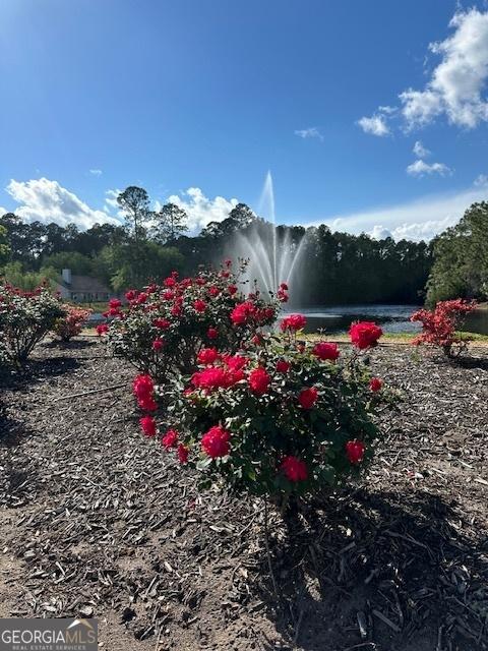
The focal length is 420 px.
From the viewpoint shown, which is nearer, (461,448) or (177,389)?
(177,389)

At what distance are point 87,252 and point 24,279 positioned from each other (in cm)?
2402

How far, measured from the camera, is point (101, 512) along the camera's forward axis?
2.71m

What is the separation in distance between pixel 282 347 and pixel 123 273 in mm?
41322

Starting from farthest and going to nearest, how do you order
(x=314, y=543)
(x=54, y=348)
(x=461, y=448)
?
1. (x=54, y=348)
2. (x=461, y=448)
3. (x=314, y=543)

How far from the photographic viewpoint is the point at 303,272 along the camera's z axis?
51.8m

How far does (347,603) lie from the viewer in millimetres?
1845

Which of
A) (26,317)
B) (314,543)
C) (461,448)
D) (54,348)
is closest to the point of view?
(314,543)

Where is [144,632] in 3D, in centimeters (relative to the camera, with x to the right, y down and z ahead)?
(-44, 135, 186)

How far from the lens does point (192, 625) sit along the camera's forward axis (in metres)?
1.87

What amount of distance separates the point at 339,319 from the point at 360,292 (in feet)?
95.4

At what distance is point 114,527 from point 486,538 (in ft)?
6.66

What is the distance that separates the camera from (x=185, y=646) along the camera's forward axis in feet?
5.83

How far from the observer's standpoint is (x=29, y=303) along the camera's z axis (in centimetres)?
734

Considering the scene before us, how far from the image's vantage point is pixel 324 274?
50.8 m

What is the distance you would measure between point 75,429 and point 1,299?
13.0ft

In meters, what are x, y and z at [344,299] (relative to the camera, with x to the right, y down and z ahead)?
(11.94, -3.09, 50.62)

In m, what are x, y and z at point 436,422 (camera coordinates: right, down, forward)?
(1.61, 0.81, 3.54)

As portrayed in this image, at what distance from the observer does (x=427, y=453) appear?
9.91 ft

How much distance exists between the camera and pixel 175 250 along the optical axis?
145ft

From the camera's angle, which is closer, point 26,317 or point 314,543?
point 314,543

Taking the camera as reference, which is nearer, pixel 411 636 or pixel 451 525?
pixel 411 636

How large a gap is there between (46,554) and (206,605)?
1053 mm
